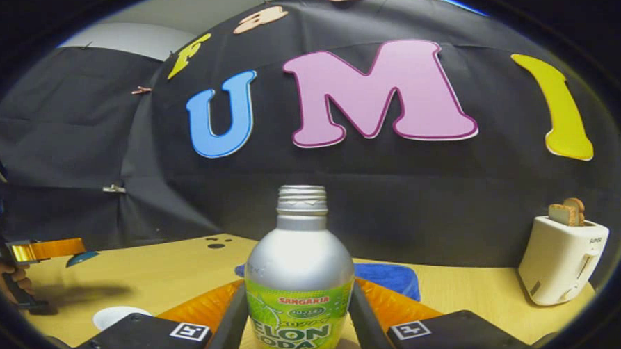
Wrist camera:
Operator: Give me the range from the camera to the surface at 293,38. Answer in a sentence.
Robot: It's roughly 45.1 centimeters from the lens.
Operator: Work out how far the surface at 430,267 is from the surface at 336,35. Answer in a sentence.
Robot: It's about 58.4 centimeters.
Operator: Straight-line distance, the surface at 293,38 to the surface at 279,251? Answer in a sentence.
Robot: I'd say 55.4 centimeters.
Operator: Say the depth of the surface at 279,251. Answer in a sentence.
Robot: I'd say 9.9 centimeters.
